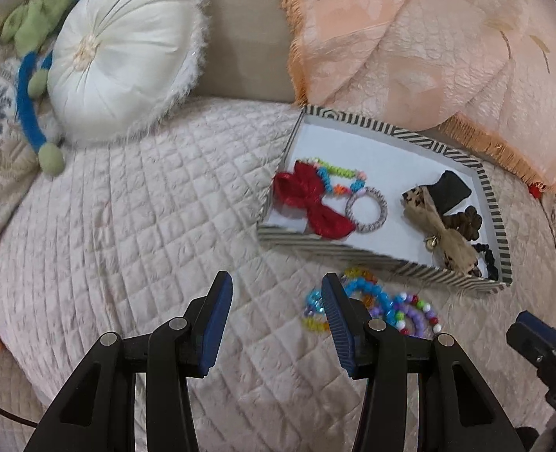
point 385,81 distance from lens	0.326 meters.
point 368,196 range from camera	0.289 meters.
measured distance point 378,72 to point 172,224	0.395 meters.
